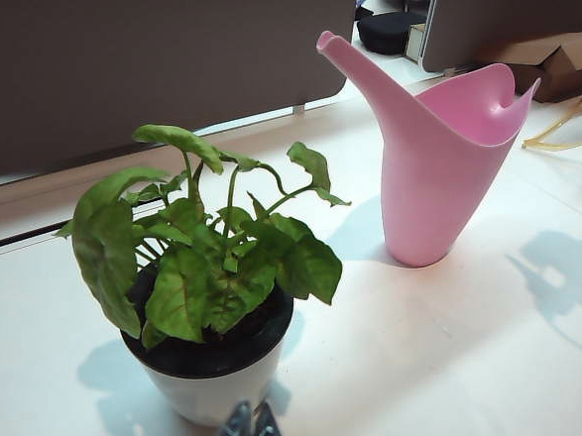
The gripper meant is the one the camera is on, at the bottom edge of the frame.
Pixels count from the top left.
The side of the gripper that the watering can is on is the right.
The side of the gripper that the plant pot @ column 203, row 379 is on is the left.
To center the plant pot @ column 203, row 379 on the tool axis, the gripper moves 2 in to the left and 6 in down.
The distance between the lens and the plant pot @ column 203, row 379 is 12 in.
